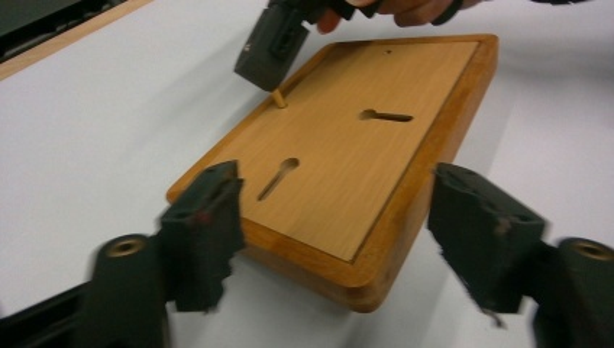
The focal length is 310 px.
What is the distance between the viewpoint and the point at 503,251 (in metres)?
0.068

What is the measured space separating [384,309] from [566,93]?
0.203 metres

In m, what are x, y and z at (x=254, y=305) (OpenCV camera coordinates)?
(-0.023, 0.059, 0.141)

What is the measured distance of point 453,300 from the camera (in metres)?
0.135

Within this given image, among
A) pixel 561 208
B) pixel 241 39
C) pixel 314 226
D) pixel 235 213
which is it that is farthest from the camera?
pixel 241 39

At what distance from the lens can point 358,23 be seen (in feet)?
0.974

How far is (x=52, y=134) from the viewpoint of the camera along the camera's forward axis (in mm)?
231

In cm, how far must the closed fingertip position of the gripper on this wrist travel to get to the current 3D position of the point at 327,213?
2.2

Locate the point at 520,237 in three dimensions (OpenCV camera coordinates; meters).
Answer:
(0.046, 0.014, 0.067)

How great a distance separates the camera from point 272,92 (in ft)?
0.603

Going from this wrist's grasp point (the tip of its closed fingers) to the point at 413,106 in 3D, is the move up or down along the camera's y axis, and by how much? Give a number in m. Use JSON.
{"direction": "up", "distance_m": 0.042}

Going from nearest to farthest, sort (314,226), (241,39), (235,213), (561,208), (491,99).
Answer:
(235,213) < (314,226) < (561,208) < (491,99) < (241,39)

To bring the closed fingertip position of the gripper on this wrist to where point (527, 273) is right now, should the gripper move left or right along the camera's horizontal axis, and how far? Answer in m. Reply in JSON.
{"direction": "right", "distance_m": 0.039}

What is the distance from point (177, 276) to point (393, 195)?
3.52 inches

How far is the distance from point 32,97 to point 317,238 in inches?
11.39

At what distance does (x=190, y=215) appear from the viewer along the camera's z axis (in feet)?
0.228

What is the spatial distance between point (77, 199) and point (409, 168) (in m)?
0.192

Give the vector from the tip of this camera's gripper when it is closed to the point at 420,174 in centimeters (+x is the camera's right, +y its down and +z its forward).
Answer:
(3.7, -0.6, 1.8)

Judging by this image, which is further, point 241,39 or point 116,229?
point 241,39

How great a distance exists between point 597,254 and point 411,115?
10.8 centimetres

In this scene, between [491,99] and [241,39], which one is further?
[241,39]

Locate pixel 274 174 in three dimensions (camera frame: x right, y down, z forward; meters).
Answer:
(-0.015, 0.001, 0.155)

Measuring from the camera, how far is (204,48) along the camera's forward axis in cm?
29.5

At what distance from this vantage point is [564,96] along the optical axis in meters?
0.214

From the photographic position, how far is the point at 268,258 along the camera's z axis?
13.4 centimetres

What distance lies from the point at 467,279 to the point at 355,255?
4.2 cm

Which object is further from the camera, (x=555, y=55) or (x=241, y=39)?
(x=241, y=39)
